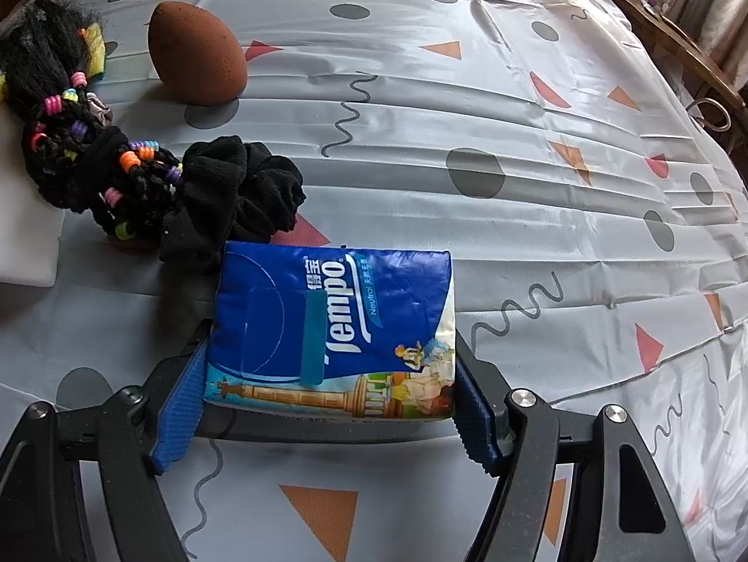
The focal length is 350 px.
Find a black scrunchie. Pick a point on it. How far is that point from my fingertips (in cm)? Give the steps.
Where the fingertips would meet: pixel (329, 329), depth: about 12.9 cm
Black scrunchie: pixel (233, 192), depth: about 9.8 cm
Forward = object depth - fingertip depth = 9.8 - 12.9 = -3.1 cm
Right of the fingertips: about -2.8 cm
Down from the fingertips: about -4.8 cm
Distance = sqrt(forward^2 + right^2 + down^2) = sqrt((-3.1)^2 + (-2.8)^2 + (-4.8)^2) = 6.4 cm
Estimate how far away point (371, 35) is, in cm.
20.9
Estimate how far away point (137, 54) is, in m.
0.199
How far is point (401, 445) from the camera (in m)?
0.098
